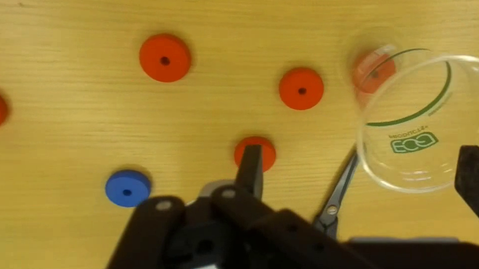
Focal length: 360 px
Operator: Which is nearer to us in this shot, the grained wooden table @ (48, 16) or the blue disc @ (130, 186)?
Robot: The grained wooden table
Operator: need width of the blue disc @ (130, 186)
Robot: Approx. 3.9 cm
